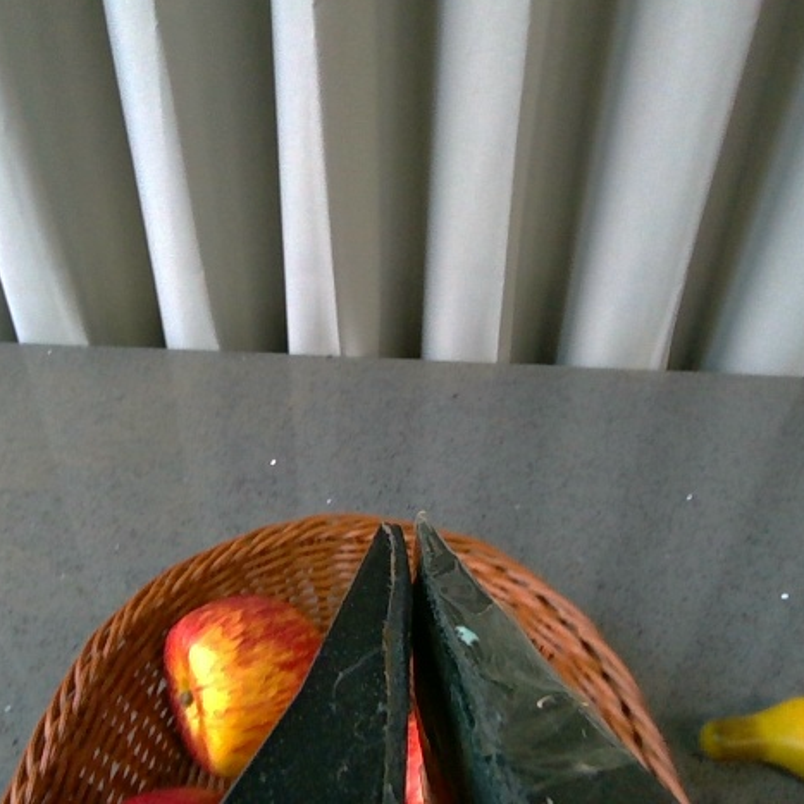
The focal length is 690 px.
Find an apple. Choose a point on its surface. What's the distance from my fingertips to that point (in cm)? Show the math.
Where the fingertips would meet: at (399, 546), depth ≈ 10.2 cm
Apple: at (240, 653), depth ≈ 25.8 cm
Ahead = object depth - fingertip depth = 25.8 - 10.2 = 15.6 cm
Right of the fingertips ≈ -4.6 cm
Down from the fingertips ≈ 7.4 cm
Total distance = √(ahead² + right² + down²) = √(15.6² + (-4.6)² + 7.4²) = 17.9 cm
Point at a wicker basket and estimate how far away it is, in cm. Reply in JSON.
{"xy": [105, 742], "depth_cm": 26.9}
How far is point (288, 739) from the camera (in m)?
0.06
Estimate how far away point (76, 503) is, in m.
0.47
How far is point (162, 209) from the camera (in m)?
0.56
